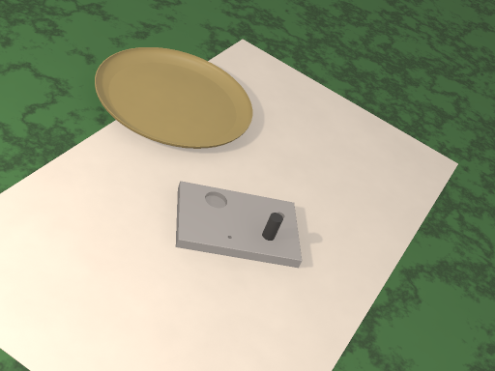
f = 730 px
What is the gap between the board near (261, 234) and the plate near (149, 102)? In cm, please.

5.1 centimeters.

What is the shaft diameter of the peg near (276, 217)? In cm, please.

1.3 centimeters.

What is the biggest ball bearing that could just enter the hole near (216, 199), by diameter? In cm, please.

2.2 centimeters.

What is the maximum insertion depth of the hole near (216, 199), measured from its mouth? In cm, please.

0.5 centimeters.

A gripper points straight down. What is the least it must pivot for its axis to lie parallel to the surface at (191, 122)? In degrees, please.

90 deg.

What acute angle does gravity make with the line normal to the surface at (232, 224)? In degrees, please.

0 deg.

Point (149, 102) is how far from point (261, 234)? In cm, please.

21.3 centimeters.

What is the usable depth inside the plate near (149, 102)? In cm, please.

1.0 centimeters.

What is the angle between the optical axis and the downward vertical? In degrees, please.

51 deg.

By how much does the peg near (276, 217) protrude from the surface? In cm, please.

2.5 centimeters.

